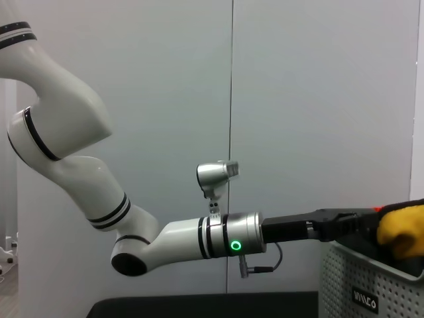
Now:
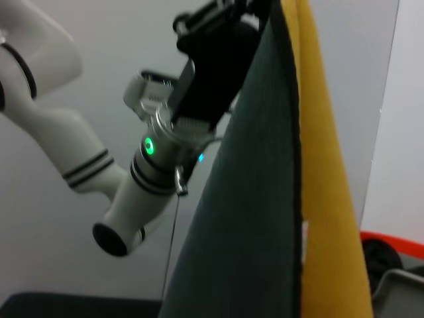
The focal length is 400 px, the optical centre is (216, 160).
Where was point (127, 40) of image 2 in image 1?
[161, 58]
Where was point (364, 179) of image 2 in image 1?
[408, 153]
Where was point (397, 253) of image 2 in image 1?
out of view
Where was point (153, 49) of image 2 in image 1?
[186, 62]
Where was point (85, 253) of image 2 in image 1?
hidden
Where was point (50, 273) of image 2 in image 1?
[125, 278]
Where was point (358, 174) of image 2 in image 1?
[400, 149]
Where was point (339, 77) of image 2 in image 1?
[369, 57]
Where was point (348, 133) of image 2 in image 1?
[386, 110]
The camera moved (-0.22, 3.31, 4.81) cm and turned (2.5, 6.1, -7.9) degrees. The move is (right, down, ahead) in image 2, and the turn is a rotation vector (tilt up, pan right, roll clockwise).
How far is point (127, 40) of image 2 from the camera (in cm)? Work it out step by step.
Same point in image 1: (161, 58)
Lens distortion: small
Corrected for the turn = (161, 58) rotated by (-2.5, -6.1, 7.9) degrees = (131, 65)
Shift in y = 65 - 40 = 25 px
Pixels from centre = 65 - 160 = -95 px
Depth = (focal length * move down - pixels from centre * move ahead) / shift = (400 * 3.31 - (-95) * 4.81) / 25 = (1324 - (-456.95)) / 25 = 1780.95 / 25 = 71.2 cm
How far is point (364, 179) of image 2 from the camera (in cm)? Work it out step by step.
Same point in image 1: (408, 153)
Lens distortion: small
Corrected for the turn = (408, 153) rotated by (-2.5, -6.1, 7.9) degrees = (356, 193)
Shift in y = 193 - 179 = 14 px
Pixels from centre = 193 - 160 = 33 px
Depth = (focal length * move down - pixels from centre * move ahead) / shift = (400 * 3.31 - 33 * 4.81) / 14 = (1324 - 158.73) / 14 = 1165.27 / 14 = 83.2 cm
